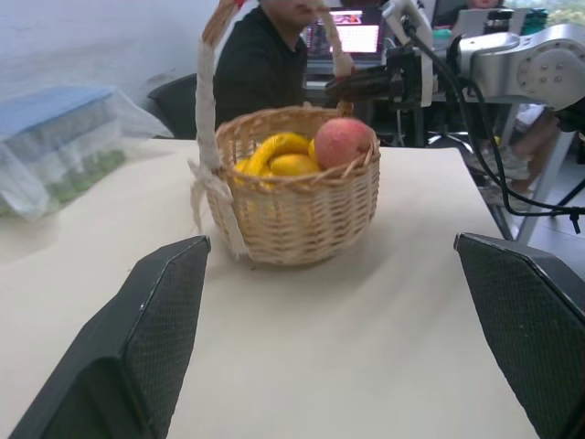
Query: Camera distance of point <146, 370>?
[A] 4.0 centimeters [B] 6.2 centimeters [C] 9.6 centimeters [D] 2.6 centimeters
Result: B
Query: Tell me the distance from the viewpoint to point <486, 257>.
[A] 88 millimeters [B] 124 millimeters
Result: A
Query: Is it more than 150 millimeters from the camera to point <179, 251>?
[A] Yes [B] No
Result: B
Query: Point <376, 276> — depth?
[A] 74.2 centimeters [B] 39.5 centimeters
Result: B
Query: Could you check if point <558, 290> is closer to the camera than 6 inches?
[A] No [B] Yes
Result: B
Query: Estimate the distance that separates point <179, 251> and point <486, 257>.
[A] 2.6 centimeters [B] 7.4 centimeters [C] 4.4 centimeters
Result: B
